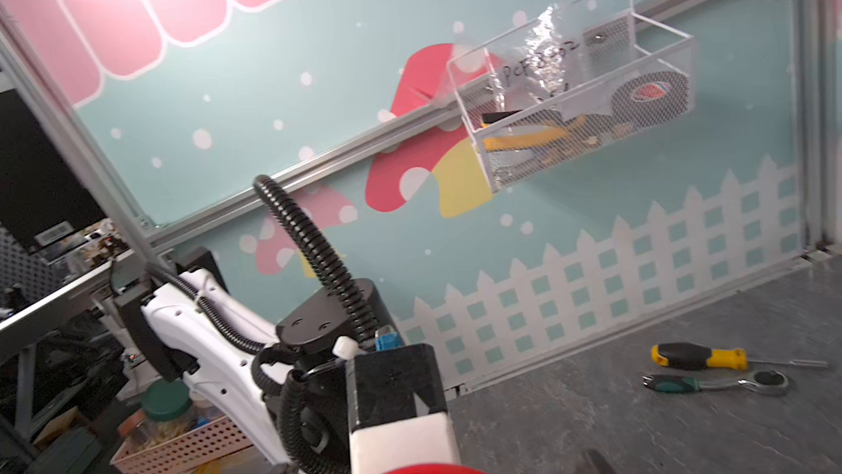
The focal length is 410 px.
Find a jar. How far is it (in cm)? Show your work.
Position in the image: (166, 404)
Endpoints: (155, 383), (173, 438)
Size in the image = sqrt((173 - 155)^2 + (438 - 383)^2) = 58 px
True size: about 11.0 cm
Depth = focal length * true size / size in the image = 410 * 11.0 / 58 = 77.8 cm
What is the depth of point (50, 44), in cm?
56.2
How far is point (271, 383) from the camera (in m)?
0.302
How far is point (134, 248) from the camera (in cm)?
65.5
